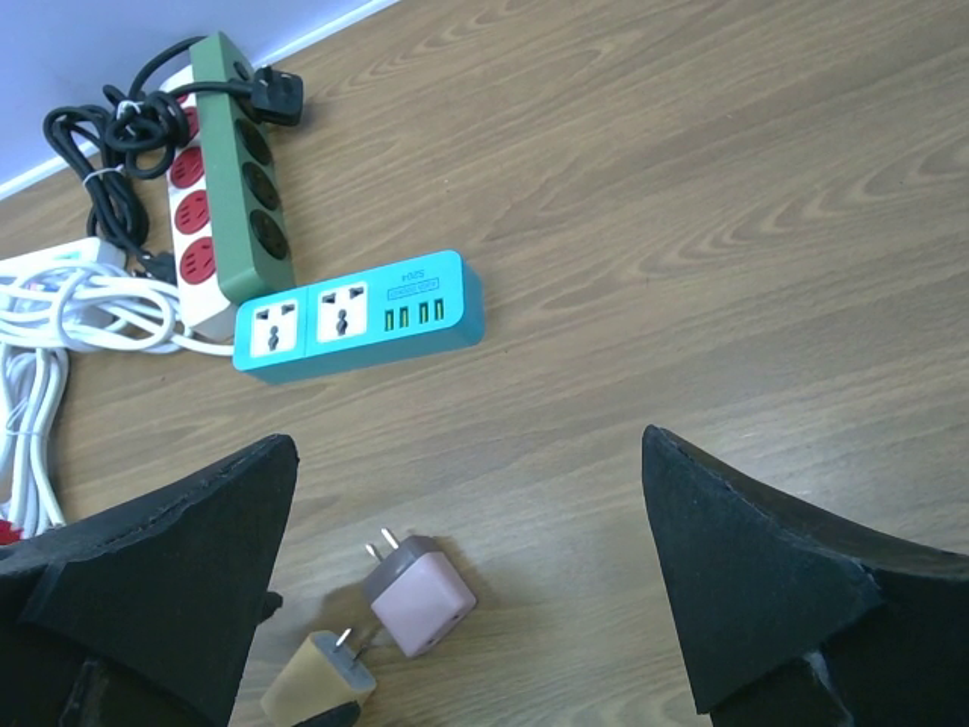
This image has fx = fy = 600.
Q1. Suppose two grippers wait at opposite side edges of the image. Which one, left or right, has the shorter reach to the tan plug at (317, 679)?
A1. left

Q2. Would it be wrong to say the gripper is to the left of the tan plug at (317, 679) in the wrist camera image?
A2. yes

